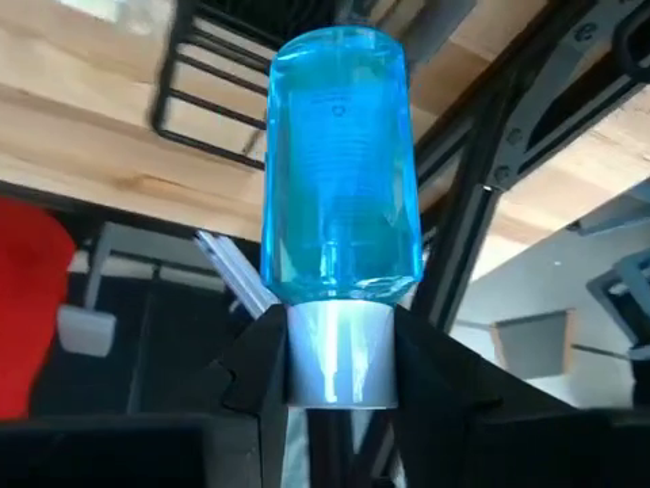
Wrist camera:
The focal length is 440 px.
[request] depth of pixel (x=252, y=53)
[reply] 24 cm or so.
[request] Give the depth of pixel (x=136, y=132) relative to the camera.
[reply] Somewhere near 28 cm.
[request] Along the viewing direction, how far away is pixel (x=515, y=279)?
[reply] It's 220 cm away.
[request] Compared with pixel (x=90, y=22), is pixel (x=184, y=159) farther from the camera? Yes or no?
[reply] Yes.
[request] Estimate the camera's range to pixel (x=367, y=128).
[reply] Pixel (x=367, y=128) sits about 9 cm away.
